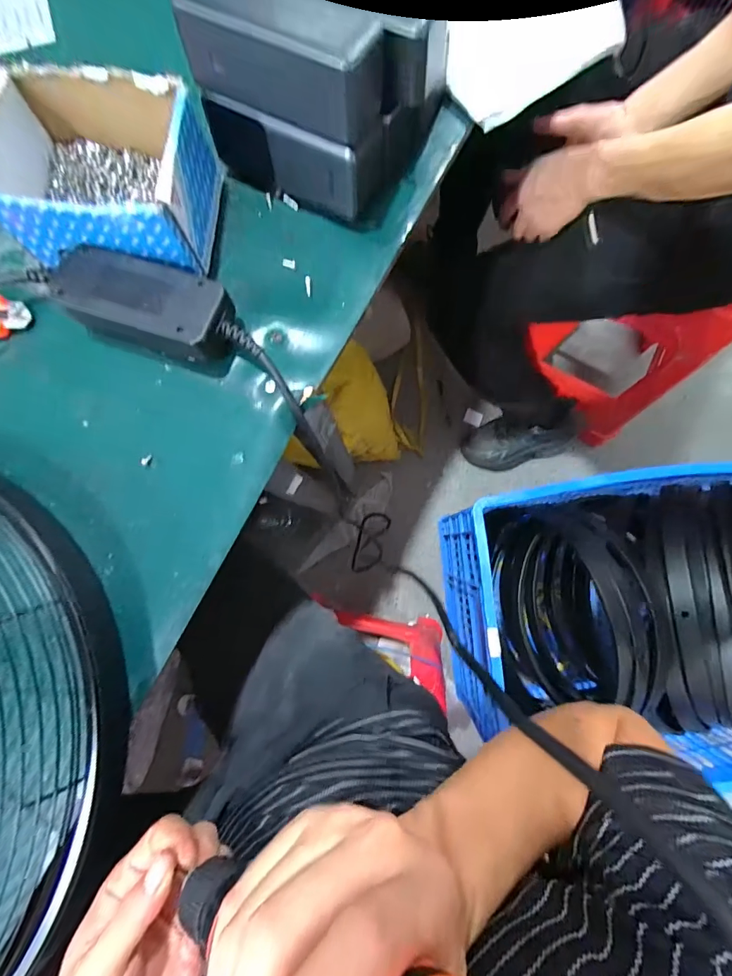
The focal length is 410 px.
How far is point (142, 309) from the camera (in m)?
0.289
